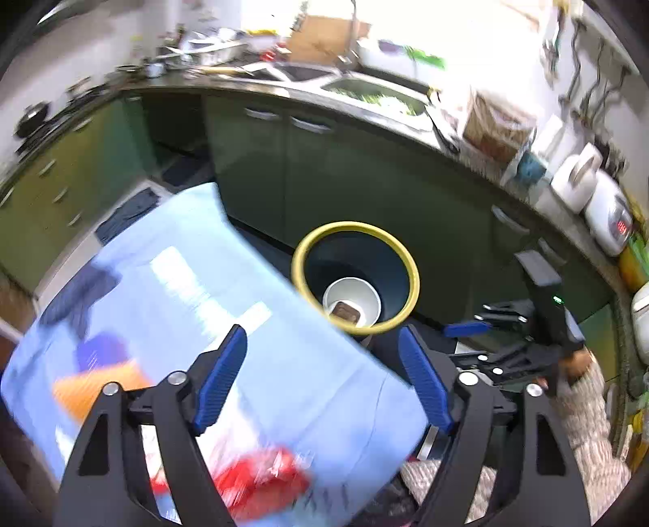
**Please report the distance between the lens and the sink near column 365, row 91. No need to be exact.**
805 mm

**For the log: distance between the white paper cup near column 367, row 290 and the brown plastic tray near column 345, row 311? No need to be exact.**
76 mm

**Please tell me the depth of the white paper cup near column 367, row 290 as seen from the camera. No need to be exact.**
599 mm

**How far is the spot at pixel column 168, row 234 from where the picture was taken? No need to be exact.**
373 mm

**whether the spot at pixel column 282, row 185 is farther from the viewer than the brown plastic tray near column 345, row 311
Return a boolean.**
True

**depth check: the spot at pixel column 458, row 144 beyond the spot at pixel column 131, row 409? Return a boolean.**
True

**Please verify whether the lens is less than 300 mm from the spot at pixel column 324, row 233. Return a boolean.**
False

